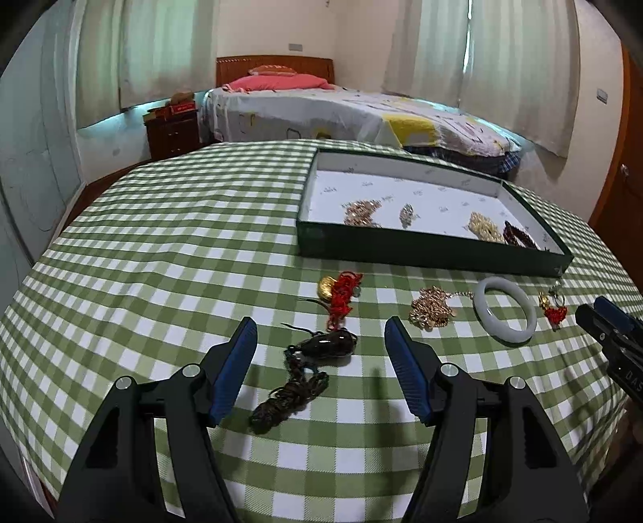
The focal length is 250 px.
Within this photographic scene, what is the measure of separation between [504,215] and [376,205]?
0.237m

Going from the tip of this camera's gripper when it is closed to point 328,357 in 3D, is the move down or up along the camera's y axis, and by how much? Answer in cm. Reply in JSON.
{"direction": "down", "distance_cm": 2.4}

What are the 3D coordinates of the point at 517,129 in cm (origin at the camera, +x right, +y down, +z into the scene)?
(131.3, -87.8, 110.3)

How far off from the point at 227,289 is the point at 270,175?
0.222 meters

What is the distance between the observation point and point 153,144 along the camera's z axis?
1504 mm

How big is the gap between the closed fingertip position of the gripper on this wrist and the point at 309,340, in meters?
0.017

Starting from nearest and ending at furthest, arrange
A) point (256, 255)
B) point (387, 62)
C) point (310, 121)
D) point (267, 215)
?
point (256, 255), point (267, 215), point (310, 121), point (387, 62)

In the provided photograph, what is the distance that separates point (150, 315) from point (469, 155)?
110.5cm

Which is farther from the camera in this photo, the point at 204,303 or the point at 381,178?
the point at 381,178

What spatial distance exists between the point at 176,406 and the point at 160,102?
2.513 meters

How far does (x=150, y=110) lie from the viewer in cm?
137.9

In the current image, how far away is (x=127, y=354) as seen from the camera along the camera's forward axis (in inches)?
4.79

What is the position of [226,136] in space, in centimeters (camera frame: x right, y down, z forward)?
(-65.7, -84.5, 146.4)

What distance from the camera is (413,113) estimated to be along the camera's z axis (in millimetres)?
743

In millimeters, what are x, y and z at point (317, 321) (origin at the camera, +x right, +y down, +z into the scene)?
(-3, 41, 162)

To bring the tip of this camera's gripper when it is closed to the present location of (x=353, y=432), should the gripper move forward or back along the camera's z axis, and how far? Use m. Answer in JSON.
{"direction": "back", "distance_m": 0.024}

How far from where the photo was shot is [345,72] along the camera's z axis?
7.299 ft

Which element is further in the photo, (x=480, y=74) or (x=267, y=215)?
(x=480, y=74)

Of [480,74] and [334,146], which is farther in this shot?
[480,74]

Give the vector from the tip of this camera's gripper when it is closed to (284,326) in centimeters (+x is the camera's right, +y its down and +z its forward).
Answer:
(-2.4, 0.9, 2.6)

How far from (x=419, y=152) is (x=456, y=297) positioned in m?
0.598

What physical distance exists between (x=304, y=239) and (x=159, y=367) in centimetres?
14.3

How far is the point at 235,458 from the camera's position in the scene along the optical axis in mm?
90

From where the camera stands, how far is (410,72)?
1.566 m

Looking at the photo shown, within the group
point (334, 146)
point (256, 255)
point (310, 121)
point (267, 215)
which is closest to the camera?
point (256, 255)

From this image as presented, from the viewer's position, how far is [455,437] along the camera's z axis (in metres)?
0.045

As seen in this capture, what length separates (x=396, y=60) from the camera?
1610mm
